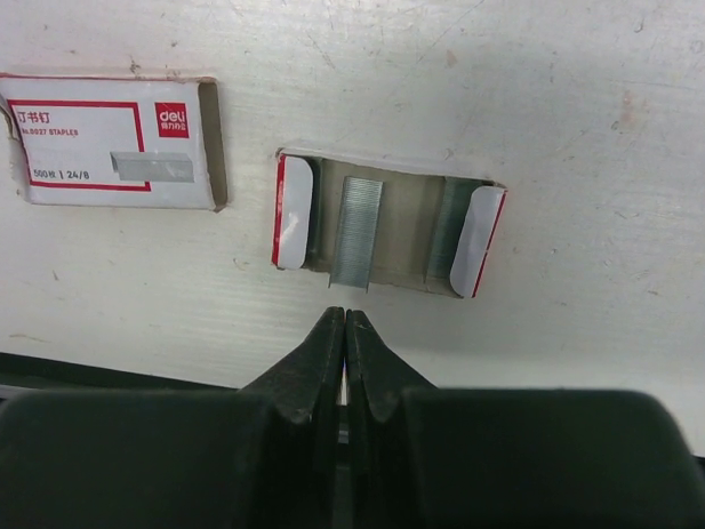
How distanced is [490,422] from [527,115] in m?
0.122

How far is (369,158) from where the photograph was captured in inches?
5.58

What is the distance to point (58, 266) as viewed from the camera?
16.9 centimetres

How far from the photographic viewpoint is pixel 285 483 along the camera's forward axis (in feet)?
0.137

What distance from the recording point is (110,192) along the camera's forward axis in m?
0.142

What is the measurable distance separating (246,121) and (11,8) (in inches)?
2.97

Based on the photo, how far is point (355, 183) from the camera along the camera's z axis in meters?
0.142

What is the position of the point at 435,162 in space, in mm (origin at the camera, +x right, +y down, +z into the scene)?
(26, -32, 140)

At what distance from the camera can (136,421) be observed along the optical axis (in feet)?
0.102

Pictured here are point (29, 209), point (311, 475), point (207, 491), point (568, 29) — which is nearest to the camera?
point (207, 491)

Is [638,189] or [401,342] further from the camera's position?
[401,342]

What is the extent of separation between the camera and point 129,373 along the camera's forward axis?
0.190 meters

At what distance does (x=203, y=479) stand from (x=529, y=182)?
0.443 feet

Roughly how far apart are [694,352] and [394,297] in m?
0.110

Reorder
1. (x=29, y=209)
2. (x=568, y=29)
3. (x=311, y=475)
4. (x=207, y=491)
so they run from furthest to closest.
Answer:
(x=29, y=209)
(x=568, y=29)
(x=311, y=475)
(x=207, y=491)

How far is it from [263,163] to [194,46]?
0.039m

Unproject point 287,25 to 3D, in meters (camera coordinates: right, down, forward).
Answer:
(-0.019, -0.069, 0.128)

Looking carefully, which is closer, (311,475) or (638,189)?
(311,475)

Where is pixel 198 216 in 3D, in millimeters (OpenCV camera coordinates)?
(-53, -17, 155)

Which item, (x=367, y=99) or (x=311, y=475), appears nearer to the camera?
(x=311, y=475)

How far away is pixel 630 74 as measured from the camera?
12.5 cm

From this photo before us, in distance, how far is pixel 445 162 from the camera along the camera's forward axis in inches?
5.51

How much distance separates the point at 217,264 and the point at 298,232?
3.9cm
